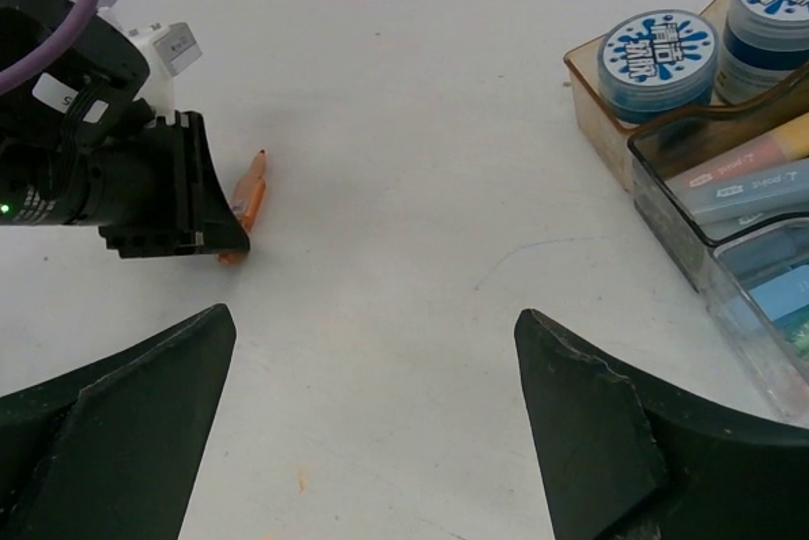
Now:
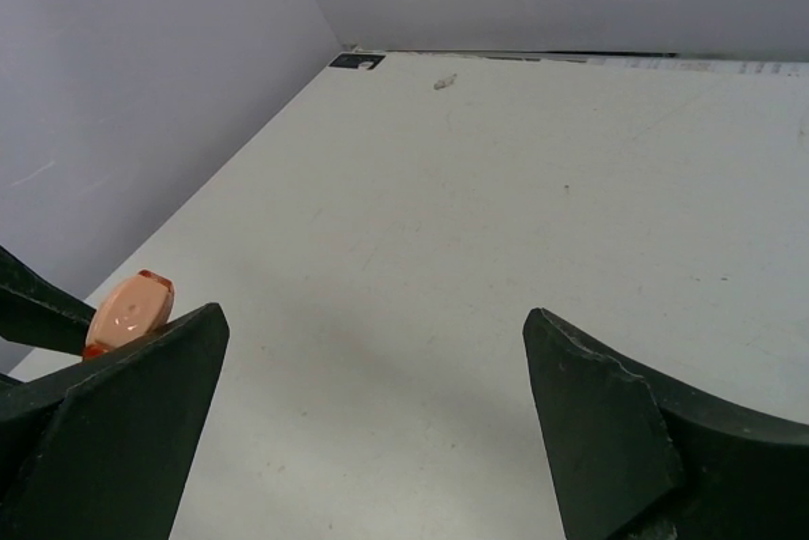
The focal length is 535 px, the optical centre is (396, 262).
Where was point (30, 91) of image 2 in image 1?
out of view
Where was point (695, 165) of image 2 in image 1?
out of view
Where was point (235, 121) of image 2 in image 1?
hidden
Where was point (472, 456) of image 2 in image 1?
[325, 253]
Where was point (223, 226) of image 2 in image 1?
hidden
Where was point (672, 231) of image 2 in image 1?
[461, 50]
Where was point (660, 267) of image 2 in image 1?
[454, 78]
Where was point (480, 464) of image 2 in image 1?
[332, 257]
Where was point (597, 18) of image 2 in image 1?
out of view
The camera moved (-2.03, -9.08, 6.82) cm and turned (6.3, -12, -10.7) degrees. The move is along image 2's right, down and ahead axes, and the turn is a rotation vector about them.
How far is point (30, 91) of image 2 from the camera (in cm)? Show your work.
Same point in image 1: out of view, so can't triangulate
Depth by eye ≈ 63.6 cm
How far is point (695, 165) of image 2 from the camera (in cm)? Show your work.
Same point in image 1: out of view, so can't triangulate
Depth by eye ≈ 42.2 cm
